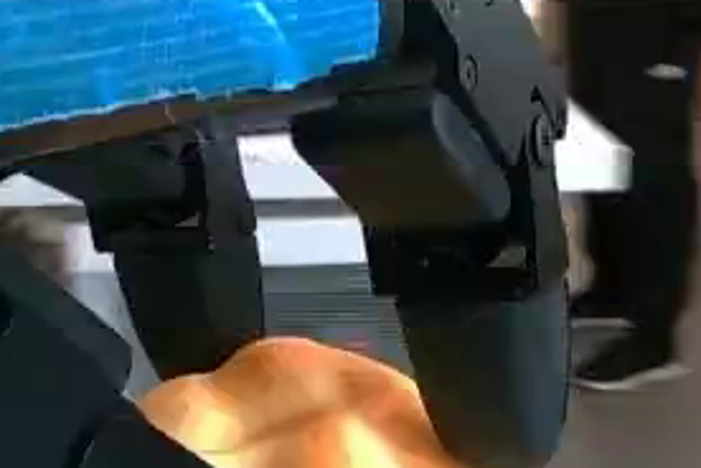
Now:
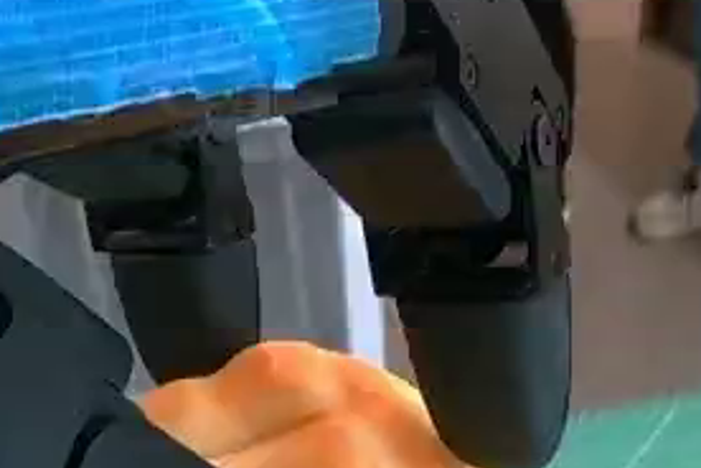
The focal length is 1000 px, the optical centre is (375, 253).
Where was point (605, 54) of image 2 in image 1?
out of view
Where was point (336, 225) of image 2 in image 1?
hidden
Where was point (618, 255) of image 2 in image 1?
out of view
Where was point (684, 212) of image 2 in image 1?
out of view
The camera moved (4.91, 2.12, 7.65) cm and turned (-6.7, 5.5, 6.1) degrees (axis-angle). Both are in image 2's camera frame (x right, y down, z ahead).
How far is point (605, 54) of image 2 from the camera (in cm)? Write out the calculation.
In image 1: out of view, so can't triangulate
Depth by eye ≈ 339.0 cm
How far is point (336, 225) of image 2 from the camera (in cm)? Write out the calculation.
In image 1: hidden, so can't triangulate
Depth by eye ≈ 153.6 cm
